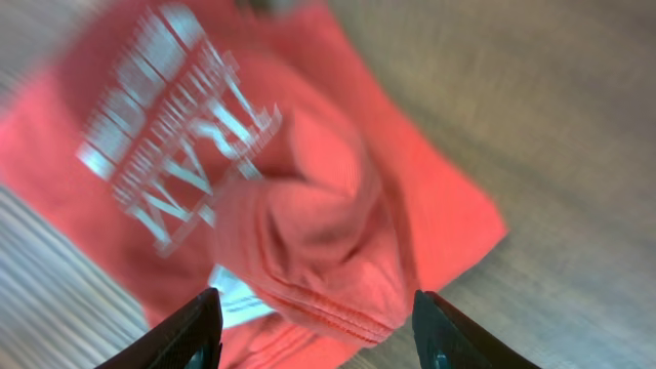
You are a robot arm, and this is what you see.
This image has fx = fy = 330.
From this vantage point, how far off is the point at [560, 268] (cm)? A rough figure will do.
18 centimetres
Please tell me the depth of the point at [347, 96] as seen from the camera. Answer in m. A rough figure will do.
0.19 metres
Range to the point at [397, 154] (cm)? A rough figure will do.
18 centimetres
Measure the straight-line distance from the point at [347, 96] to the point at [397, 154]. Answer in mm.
43 millimetres
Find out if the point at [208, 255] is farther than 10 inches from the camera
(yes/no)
no
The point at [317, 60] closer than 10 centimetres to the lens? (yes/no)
no
